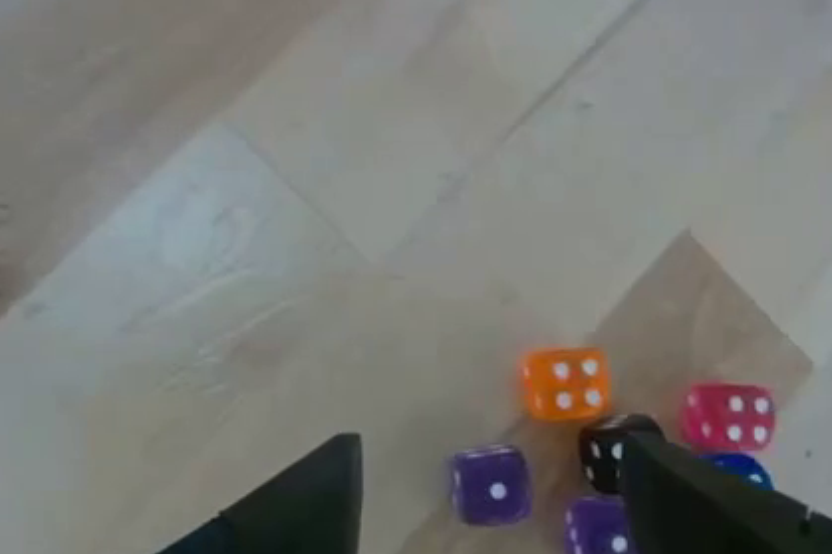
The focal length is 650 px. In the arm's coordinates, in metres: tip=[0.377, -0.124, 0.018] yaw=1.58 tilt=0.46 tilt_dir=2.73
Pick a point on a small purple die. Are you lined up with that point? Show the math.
Small purple die: pixel (487, 469)
Spot straight below the gripper: (476, 449)
Error right in the image: about 0.002 m
Error up in the image: about -0.003 m
Image right, in the arm's axes = (cos(yaw), sin(yaw)) = (cos(1.58), sin(1.58)) = (-0.009, 1.000)
Image up, in the arm's axes = (-sin(yaw), cos(yaw)) = (-1.000, -0.009)
Move = error right * image right + error up * image up = 0.002 * (-0.009, 1.000) + (-0.003) * (-1.000, -0.009) = (0.003, 0.002) m
Target = tip + move = (0.377, -0.124) + (0.003, 0.002) = (0.380, -0.122) m
Distance to move = sqrt(0.003^2 + 0.002^2) = 0.004 m
Lined up (within 0.02 m)? 0.004 < 0.02, so yes
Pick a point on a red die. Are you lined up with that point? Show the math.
Red die: pixel (729, 412)
Spot straight below the gripper: (476, 449)
Error right in the image: about 0.053 m
Error up in the image: about 0.008 m
Image right, in the arm's axes = (cos(yaw), sin(yaw)) = (cos(1.58), sin(1.58)) = (-0.009, 1.000)
Image up, in the arm's axes = (-sin(yaw), cos(yaw)) = (-1.000, -0.009)
Move = error right * image right + error up * image up = 0.053 * (-0.009, 1.000) + 0.008 * (-1.000, -0.009) = (-0.008, 0.053) m
Target = tip + move = (0.377, -0.124) + (-0.008, 0.053) = (0.369, -0.071) m
Distance to move = sqrt((-0.008)^2 + 0.053^2) = 0.054 m
Lined up (within 0.02 m)? 0.054 >= 0.02, so no
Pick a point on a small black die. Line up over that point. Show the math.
Small black die: pixel (602, 437)
Spot straight below the gripper: (476, 449)
Error right in the image: about 0.027 m
Error up in the image: about 0.002 m
Image right, in the arm's axes = (cos(yaw), sin(yaw)) = (cos(1.58), sin(1.58)) = (-0.009, 1.000)
Image up, in the arm's axes = (-sin(yaw), cos(yaw)) = (-1.000, -0.009)
Move = error right * image right + error up * image up = 0.027 * (-0.009, 1.000) + 0.002 * (-1.000, -0.009) = (-0.002, 0.027) m
Target = tip + move = (0.377, -0.124) + (-0.002, 0.027) = (0.375, -0.097) m
Distance to move = sqrt((-0.002)^2 + 0.027^2) = 0.027 m
Lined up before the move (within 0.02 m)? 0.027 >= 0.02, so no
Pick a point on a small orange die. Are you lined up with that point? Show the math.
Small orange die: pixel (562, 372)
Spot straight below the gripper: (476, 449)
Error right in the image: about 0.017 m
Error up in the image: about 0.015 m
Image right, in the arm's axes = (cos(yaw), sin(yaw)) = (cos(1.58), sin(1.58)) = (-0.009, 1.000)
Image up, in the arm's axes = (-sin(yaw), cos(yaw)) = (-1.000, -0.009)
Move = error right * image right + error up * image up = 0.017 * (-0.009, 1.000) + 0.015 * (-1.000, -0.009) = (-0.015, 0.017) m
Target = tip + move = (0.377, -0.124) + (-0.015, 0.017) = (0.362, -0.107) m
Distance to move = sqrt((-0.015)^2 + 0.017^2) = 0.023 m
Lined up (within 0.02 m)? 0.023 >= 0.02, so no
